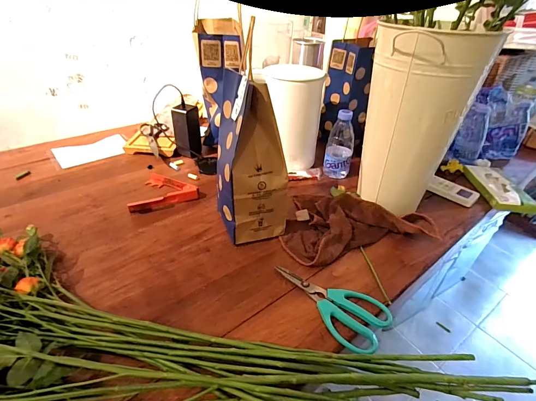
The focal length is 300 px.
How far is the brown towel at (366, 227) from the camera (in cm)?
60.4
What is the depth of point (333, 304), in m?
0.444
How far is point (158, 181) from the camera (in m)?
0.665
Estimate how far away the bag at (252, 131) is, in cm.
52.4
